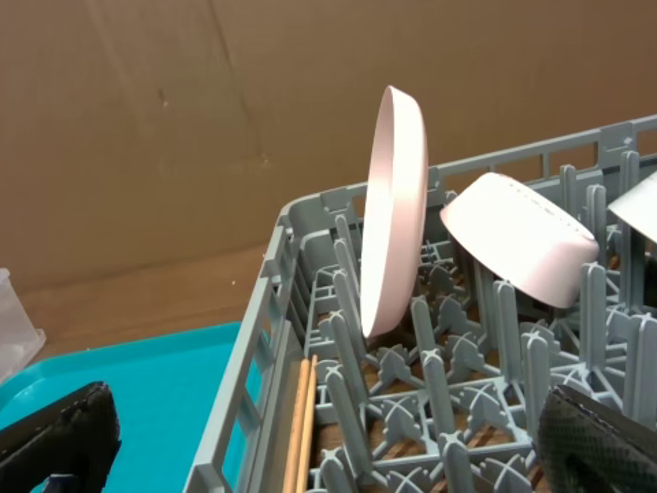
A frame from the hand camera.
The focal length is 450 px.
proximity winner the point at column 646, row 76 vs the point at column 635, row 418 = the point at column 635, row 418
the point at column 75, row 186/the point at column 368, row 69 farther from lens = the point at column 75, row 186
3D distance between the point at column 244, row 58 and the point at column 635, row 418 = 52cm
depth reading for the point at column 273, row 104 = 57cm
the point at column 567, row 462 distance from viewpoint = 9cm
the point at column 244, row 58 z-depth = 54cm
